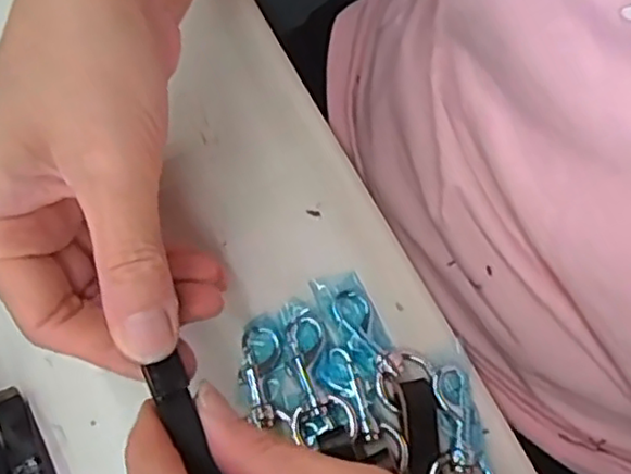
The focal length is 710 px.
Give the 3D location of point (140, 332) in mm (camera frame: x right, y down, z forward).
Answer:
(-51, 28, 207)

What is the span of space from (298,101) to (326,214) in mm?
49

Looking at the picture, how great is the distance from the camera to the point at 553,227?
11.32 inches

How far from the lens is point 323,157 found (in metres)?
0.283

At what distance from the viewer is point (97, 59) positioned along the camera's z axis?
19.6 cm

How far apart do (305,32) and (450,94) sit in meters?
0.215

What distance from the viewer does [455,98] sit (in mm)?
330

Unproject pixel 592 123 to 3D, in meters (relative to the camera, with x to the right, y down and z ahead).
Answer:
(0.097, -0.040, 0.251)

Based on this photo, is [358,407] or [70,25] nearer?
[70,25]

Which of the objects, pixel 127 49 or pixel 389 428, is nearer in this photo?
pixel 127 49

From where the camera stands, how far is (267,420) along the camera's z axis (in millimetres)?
249

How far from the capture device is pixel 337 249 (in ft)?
0.898

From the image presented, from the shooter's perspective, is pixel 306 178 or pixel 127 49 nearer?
pixel 127 49

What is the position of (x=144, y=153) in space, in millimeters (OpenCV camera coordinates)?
(-48, -23, 201)

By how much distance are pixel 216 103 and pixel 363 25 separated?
0.581 ft

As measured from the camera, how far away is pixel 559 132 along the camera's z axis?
263 mm

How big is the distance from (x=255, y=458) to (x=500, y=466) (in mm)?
106

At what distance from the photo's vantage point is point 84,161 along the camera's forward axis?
19.5 cm

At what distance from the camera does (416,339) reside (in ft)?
0.858

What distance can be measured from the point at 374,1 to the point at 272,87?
17.6 centimetres

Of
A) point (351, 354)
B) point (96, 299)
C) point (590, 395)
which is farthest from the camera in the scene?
point (590, 395)

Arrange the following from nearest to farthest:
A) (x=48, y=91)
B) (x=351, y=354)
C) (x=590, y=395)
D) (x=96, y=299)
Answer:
(x=48, y=91) → (x=96, y=299) → (x=351, y=354) → (x=590, y=395)

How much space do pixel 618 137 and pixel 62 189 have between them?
183 mm
